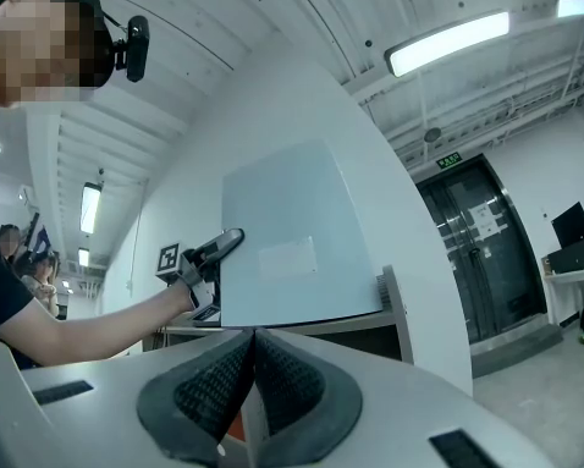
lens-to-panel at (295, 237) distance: 31.0 centimetres
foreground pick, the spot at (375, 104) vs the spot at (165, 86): the spot at (165, 86)
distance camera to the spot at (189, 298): 29.9 centimetres
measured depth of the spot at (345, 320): 22.6 centimetres
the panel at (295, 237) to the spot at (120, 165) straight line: 229.8 centimetres
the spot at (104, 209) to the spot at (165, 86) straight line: 211.3 centimetres
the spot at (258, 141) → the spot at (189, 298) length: 57.8 centimetres
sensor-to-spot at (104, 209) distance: 183.9 centimetres
